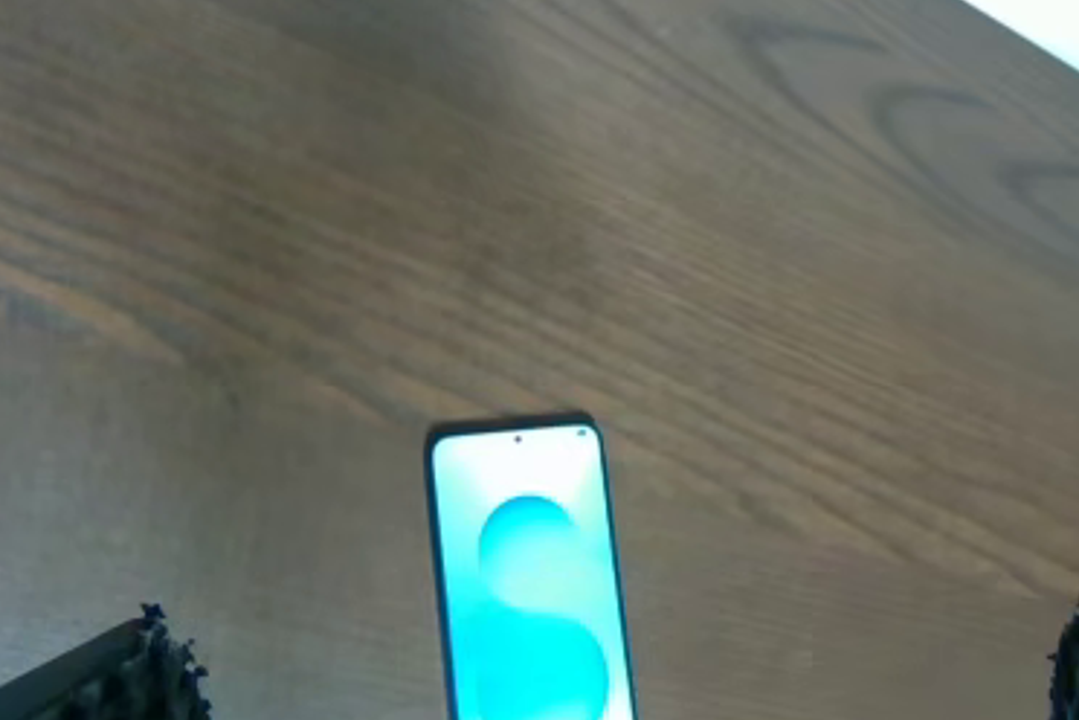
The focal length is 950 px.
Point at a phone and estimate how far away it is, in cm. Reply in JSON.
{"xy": [526, 558], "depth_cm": 37.4}
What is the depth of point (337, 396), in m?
0.36
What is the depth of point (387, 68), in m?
0.40
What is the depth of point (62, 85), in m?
0.34
